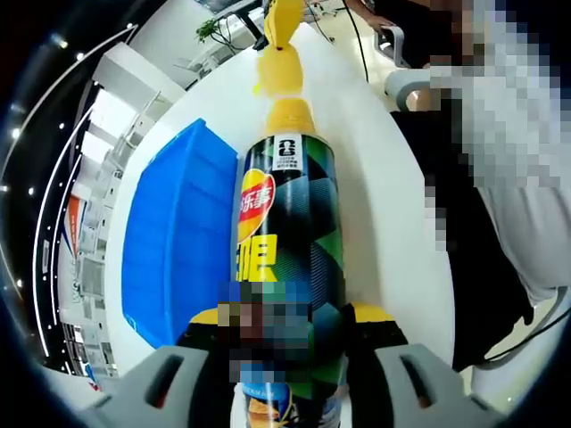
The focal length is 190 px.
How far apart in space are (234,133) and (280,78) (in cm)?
13.7

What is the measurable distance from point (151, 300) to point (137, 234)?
0.096 m

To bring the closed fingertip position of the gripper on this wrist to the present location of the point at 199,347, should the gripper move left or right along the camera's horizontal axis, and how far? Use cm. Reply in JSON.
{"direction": "left", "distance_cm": 3.7}

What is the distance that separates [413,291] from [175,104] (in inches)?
35.83

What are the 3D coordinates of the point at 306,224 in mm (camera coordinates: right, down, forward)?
(7, 3, 89)

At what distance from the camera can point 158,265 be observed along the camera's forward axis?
0.224 metres

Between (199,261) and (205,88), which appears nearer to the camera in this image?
(199,261)

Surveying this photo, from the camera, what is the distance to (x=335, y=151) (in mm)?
164

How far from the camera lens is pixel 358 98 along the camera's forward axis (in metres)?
0.171

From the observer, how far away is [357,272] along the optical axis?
0.126 metres

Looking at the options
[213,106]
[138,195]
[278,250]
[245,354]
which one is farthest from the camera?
[213,106]

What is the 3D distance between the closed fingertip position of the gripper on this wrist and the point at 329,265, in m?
0.050

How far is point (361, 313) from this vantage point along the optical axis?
8.6 cm

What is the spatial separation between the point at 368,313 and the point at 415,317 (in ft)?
0.162

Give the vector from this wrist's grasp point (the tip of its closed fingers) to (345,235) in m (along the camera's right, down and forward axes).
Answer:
(0.043, -0.036, 0.014)

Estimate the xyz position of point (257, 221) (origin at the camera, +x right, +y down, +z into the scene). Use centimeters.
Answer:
(-1.7, 0.2, 9.4)

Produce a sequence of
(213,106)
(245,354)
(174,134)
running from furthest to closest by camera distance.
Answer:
(174,134) → (213,106) → (245,354)

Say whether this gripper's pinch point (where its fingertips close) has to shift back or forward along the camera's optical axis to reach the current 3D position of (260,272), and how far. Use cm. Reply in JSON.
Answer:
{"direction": "back", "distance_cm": 3.9}

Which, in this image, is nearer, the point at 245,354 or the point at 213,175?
the point at 245,354

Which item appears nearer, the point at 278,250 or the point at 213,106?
the point at 278,250

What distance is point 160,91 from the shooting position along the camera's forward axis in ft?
7.198

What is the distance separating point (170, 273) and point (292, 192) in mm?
104

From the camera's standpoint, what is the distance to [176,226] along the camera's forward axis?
12.4 centimetres

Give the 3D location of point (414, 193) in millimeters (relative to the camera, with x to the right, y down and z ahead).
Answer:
(94, -18, 122)

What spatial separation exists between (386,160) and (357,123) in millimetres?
53

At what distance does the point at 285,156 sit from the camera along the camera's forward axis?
0.102 m

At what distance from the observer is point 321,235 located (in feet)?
0.294
